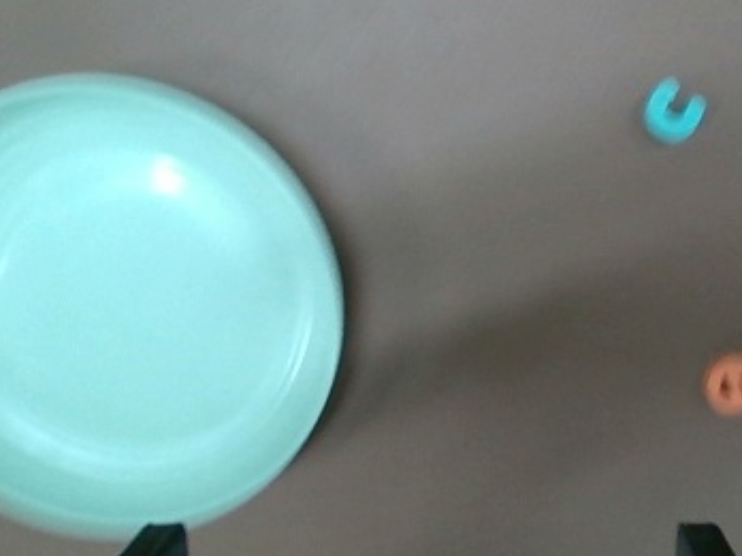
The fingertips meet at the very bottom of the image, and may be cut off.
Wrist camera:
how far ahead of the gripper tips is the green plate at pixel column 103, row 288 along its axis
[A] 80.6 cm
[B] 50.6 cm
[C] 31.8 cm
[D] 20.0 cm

[D] 20.0 cm

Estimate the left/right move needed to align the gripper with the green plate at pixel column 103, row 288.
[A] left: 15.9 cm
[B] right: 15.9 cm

[A] left: 15.9 cm

